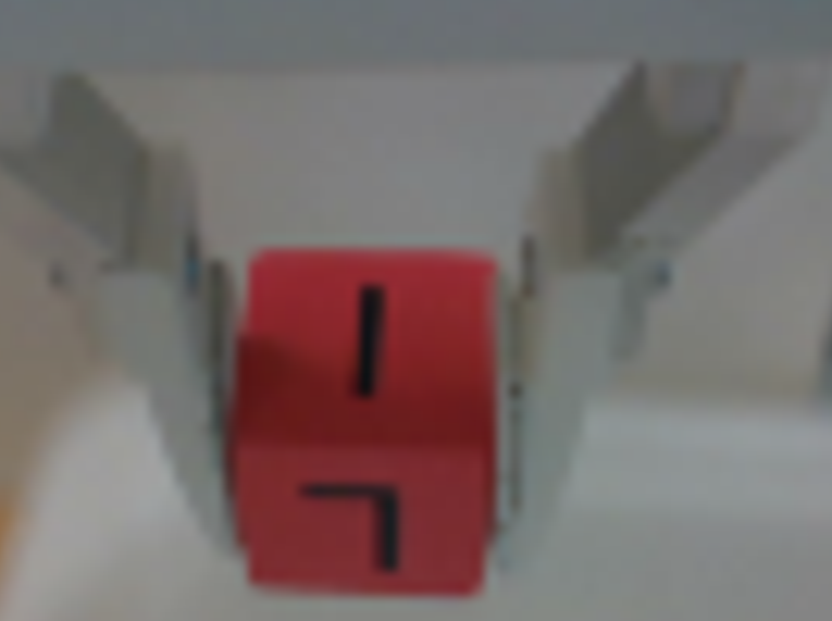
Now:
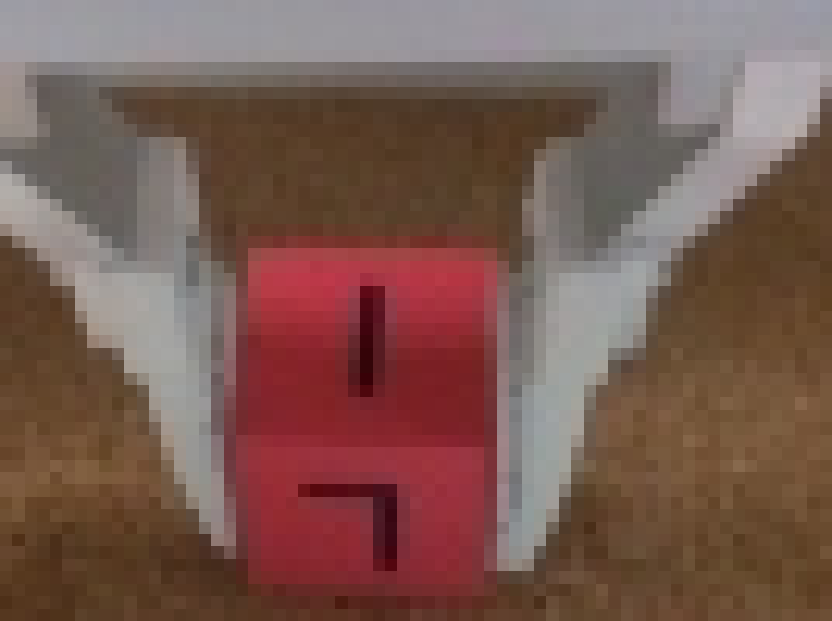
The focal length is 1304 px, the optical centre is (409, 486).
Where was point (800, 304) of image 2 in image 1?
out of view
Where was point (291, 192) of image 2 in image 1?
out of view
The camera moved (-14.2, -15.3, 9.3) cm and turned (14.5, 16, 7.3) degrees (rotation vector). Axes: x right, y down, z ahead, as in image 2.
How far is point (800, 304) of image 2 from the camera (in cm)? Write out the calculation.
In image 1: out of view, so can't triangulate
Estimated depth ≈ 29.2 cm
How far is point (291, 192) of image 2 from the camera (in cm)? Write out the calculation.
In image 1: out of view, so can't triangulate
Estimated depth ≈ 33.2 cm
